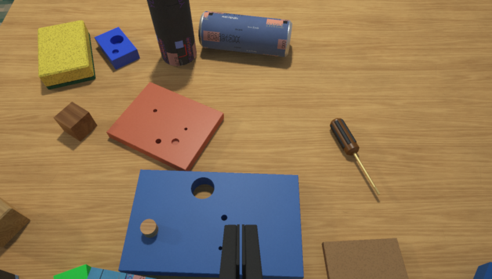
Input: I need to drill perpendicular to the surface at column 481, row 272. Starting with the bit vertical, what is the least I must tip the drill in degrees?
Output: About 90°
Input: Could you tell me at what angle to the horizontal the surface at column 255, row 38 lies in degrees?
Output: About 57°
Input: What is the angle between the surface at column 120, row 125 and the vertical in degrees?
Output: About 90°
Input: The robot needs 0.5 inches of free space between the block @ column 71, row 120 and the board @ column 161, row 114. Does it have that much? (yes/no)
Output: Yes
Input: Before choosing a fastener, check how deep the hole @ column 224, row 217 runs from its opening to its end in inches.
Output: About 0.4 inches
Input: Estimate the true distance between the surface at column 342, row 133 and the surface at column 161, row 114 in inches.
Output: About 9.3 inches
